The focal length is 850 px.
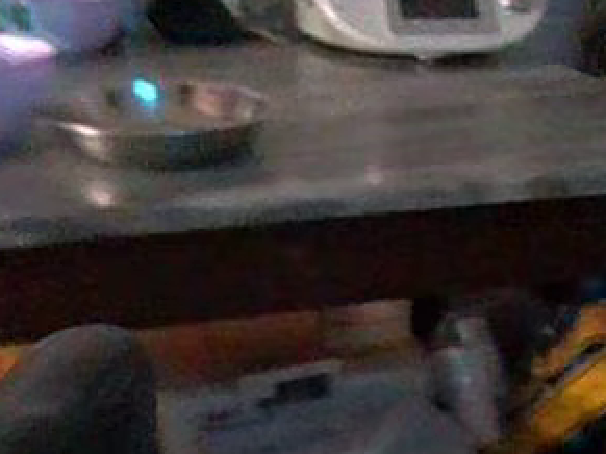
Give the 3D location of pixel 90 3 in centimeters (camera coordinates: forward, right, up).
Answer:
(90.7, -21.4, 22.5)

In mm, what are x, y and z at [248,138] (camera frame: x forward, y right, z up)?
(567, -34, 57)

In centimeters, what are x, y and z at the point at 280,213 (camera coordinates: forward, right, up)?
(50.0, -1.3, 0.7)

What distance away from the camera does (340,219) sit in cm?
51.7

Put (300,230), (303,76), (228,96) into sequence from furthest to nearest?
(303,76) > (228,96) > (300,230)

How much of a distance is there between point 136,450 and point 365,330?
104.9 centimetres

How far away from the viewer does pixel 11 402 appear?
80mm

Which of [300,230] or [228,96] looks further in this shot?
[228,96]

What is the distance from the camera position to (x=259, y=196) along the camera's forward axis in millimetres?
502

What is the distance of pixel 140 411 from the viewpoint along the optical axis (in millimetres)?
95

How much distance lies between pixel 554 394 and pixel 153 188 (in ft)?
2.253

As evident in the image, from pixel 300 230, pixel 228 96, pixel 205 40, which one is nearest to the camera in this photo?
pixel 300 230

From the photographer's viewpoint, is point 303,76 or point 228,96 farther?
point 303,76

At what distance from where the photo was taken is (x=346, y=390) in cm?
106.9

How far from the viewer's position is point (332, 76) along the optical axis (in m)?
0.836

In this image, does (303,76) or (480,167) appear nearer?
(480,167)

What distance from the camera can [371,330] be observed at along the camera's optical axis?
1.133m

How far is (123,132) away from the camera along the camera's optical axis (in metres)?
0.540

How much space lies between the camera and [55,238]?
47.3 cm

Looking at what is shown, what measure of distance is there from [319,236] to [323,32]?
0.469 metres

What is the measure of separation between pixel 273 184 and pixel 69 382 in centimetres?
43.8

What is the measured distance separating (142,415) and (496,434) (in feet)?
3.463

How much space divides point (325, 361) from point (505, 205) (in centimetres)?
55.9
